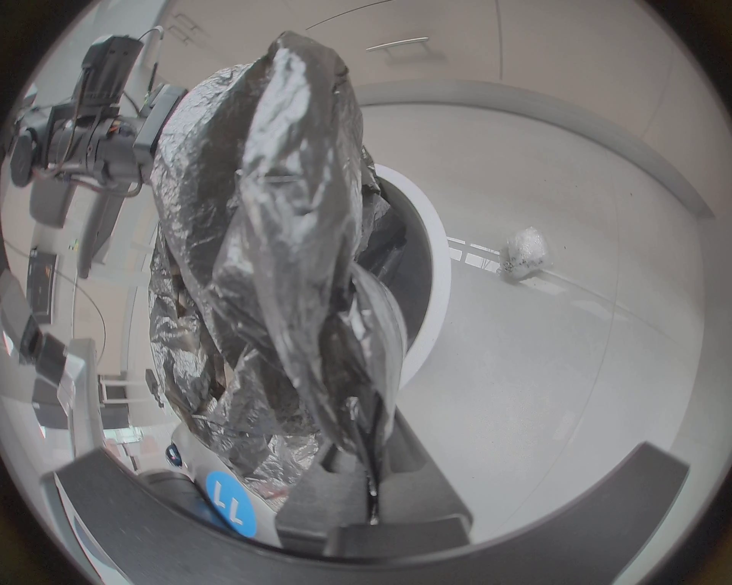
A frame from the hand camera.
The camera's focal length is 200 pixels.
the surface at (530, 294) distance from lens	286 mm
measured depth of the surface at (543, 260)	243 mm
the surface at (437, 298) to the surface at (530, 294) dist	299 mm
